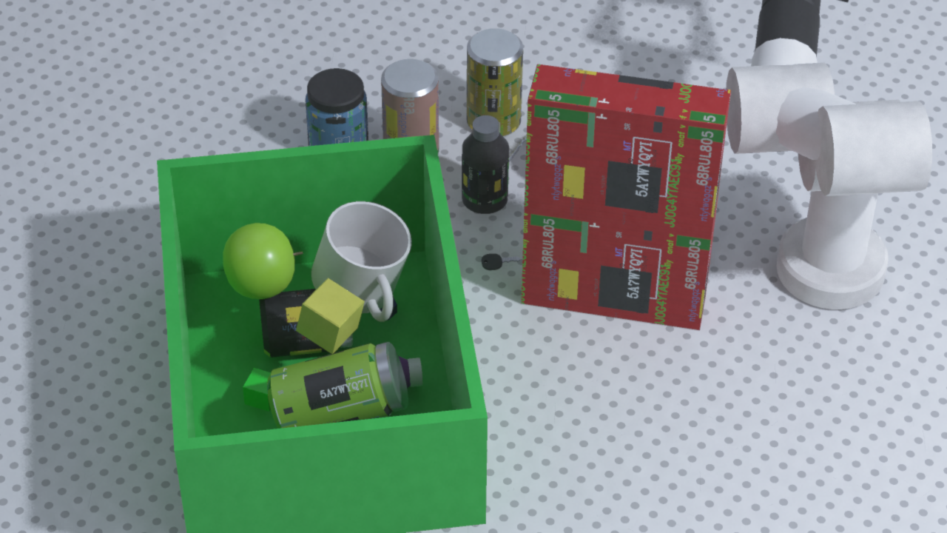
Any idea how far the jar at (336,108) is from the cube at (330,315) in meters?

0.38

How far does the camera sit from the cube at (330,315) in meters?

2.22

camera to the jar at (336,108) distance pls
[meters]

2.51

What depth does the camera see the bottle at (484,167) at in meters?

2.47

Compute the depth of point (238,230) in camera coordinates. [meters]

2.31

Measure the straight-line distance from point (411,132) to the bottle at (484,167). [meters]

0.11

